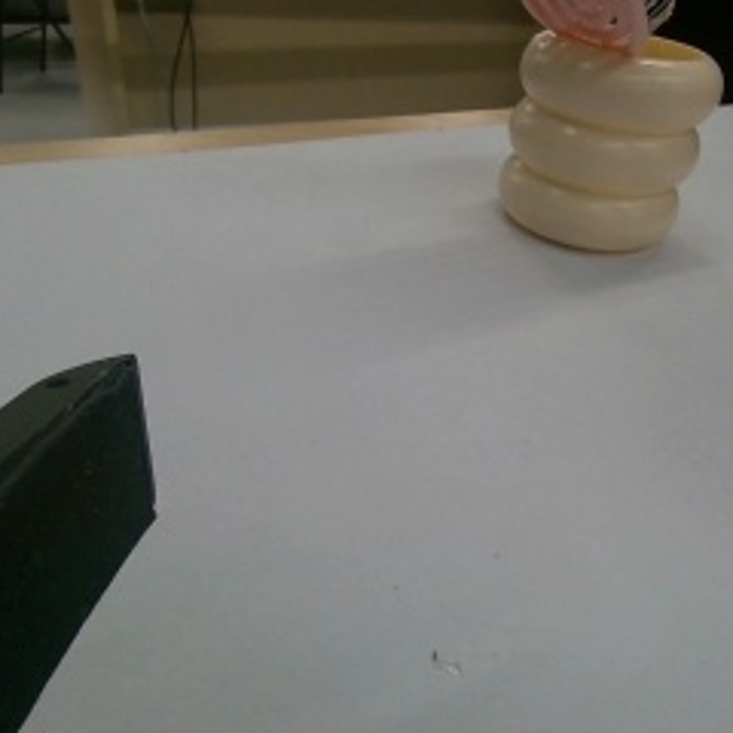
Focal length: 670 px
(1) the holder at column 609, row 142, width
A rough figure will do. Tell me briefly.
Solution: Roughly 0.10 metres.
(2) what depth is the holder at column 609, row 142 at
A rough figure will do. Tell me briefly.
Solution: Approximately 0.33 metres.
